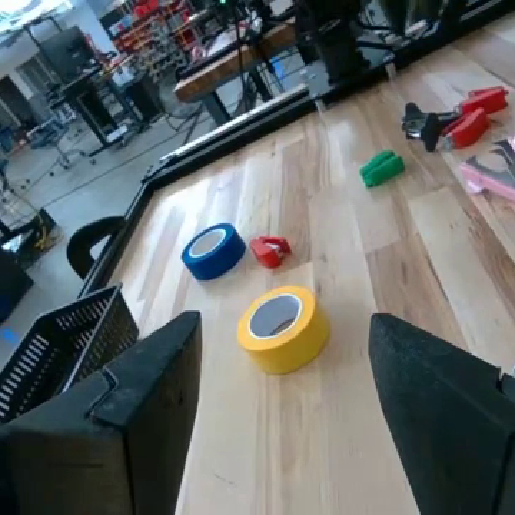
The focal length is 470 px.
1. If y coordinates were measured upward from the bottom edge of the photo, which of the yellow tape roll located at x=282, y=329 or the blue tape roll located at x=215, y=249 would have the larger y?
the blue tape roll
2. Answer false or true: in the wrist camera view, the gripper is to the right of the blue tape roll located at x=215, y=249.
true
